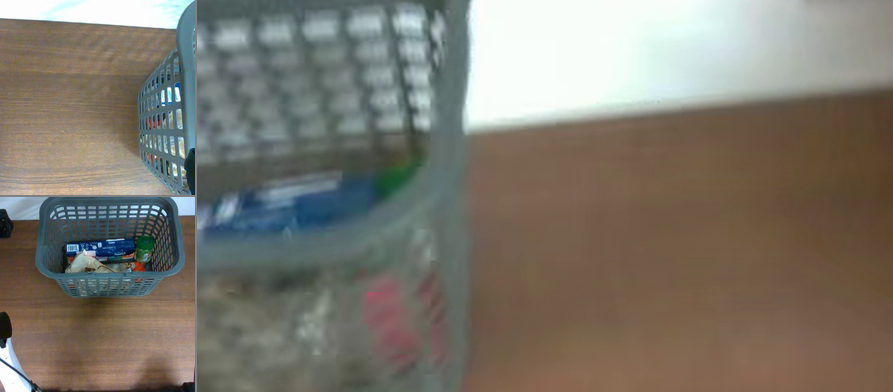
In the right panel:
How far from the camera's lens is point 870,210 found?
0.644 meters

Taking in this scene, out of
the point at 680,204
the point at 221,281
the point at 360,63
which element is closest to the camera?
the point at 221,281

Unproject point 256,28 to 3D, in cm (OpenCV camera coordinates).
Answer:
(-22.7, -13.2, 50.3)

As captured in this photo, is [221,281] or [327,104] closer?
[221,281]

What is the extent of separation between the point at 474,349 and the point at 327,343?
0.207 metres

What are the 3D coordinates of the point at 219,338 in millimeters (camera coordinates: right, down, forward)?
(-185, 81, 359)

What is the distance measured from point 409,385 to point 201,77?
0.310 metres

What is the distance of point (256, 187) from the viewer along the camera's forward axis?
1.959ft

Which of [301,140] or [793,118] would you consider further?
[793,118]

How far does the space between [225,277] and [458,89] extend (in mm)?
164

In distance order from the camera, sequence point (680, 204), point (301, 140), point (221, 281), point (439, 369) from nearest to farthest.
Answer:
point (221, 281)
point (439, 369)
point (301, 140)
point (680, 204)

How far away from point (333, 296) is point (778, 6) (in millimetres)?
589

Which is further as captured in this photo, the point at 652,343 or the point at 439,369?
the point at 652,343

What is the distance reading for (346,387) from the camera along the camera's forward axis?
42.3 centimetres

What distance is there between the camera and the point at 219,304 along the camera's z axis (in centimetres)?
33.3

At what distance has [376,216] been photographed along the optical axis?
305 millimetres

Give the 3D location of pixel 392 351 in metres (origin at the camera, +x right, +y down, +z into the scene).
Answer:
(-0.095, 0.097, 0.395)

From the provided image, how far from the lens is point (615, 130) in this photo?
0.767 metres

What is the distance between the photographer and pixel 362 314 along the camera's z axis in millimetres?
350

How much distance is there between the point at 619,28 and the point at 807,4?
0.697 ft

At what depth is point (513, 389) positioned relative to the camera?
53.3cm

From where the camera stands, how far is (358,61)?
1.719ft

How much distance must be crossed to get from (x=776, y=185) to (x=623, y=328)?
0.810ft
